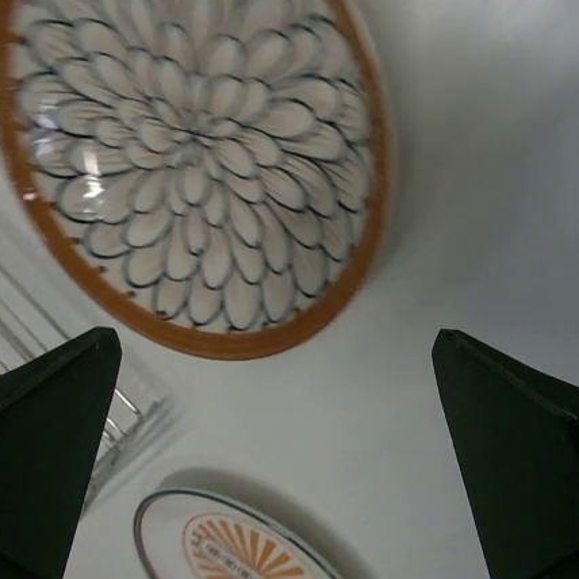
the flowered plate at pixel 188,110 distance along gripper axis = 5 inches.
